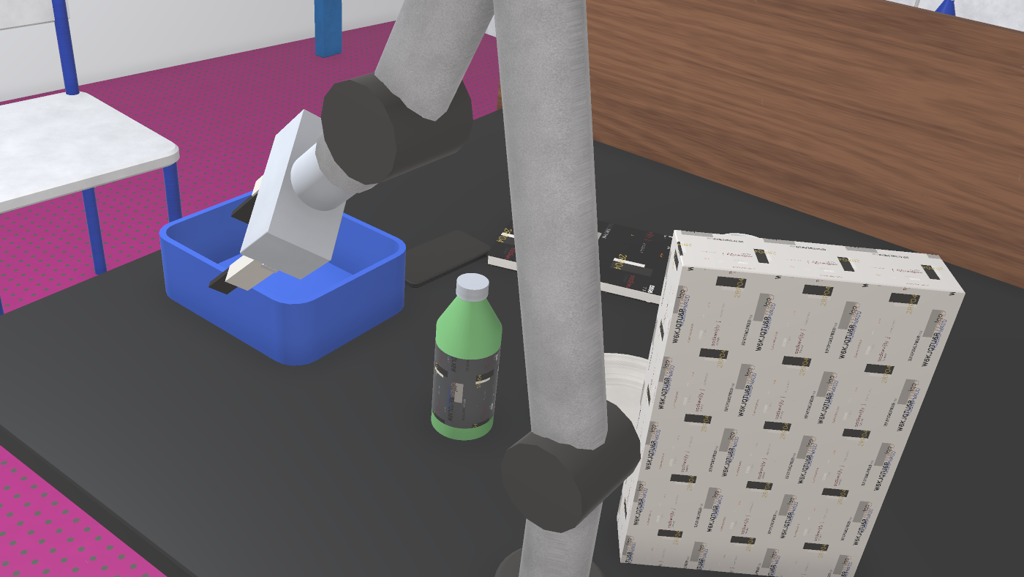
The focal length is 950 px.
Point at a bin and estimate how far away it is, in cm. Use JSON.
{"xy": [272, 315], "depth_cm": 99.4}
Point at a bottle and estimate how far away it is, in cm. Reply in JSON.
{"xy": [466, 362], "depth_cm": 89.2}
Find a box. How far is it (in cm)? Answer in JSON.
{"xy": [779, 402], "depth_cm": 72.7}
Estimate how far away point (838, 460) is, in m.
0.754
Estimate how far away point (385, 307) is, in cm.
109.8
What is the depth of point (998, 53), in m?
1.220
